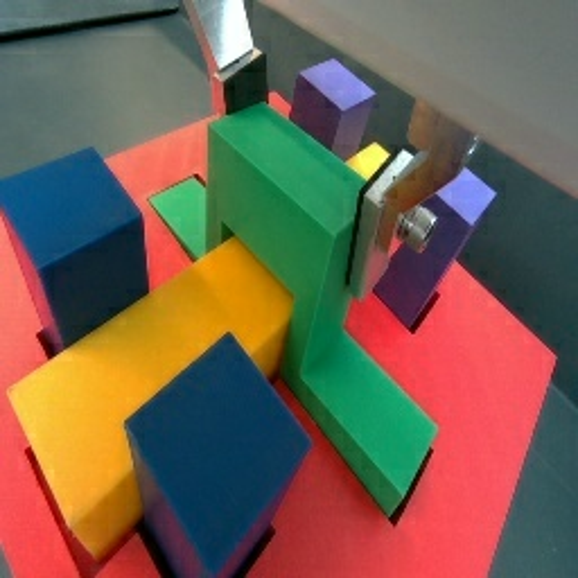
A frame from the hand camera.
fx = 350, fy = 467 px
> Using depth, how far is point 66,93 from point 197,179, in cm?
The distance is about 18.3 centimeters.
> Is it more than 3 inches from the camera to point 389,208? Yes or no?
yes
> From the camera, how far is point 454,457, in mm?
About 151 millimeters.
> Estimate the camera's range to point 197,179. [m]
I'd say 0.205 meters.
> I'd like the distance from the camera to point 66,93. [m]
That's 0.299 meters.
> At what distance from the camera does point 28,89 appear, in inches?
Somewhere near 11.4 inches.
